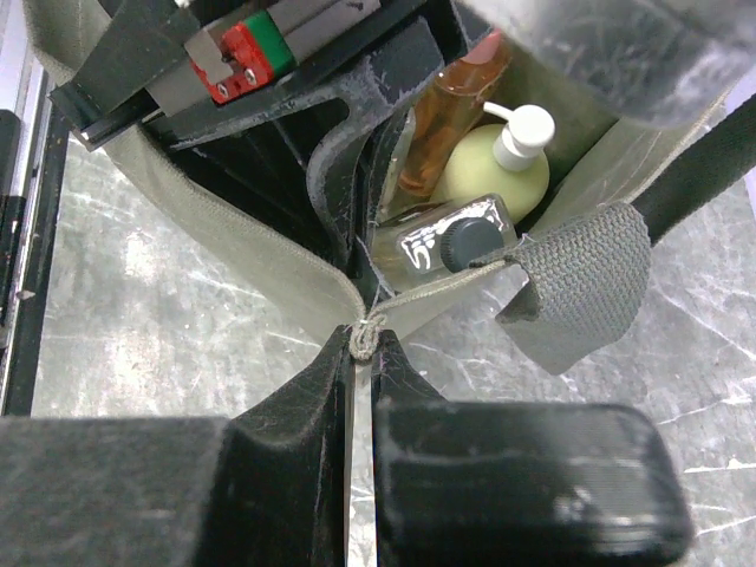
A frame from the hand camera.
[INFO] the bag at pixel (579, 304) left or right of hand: right
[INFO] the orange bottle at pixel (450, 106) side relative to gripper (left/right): right
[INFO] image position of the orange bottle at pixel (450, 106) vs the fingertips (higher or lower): higher
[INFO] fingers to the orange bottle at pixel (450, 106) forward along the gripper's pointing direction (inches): 8
